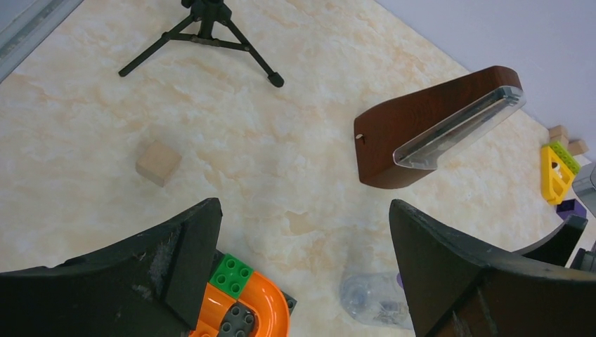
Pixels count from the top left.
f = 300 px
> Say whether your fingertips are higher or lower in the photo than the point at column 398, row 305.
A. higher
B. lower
A
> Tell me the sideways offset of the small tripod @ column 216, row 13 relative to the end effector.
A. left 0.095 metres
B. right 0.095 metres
A
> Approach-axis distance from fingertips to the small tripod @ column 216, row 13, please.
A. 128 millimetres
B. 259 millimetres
B
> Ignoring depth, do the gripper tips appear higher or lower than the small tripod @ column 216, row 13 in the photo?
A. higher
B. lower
B
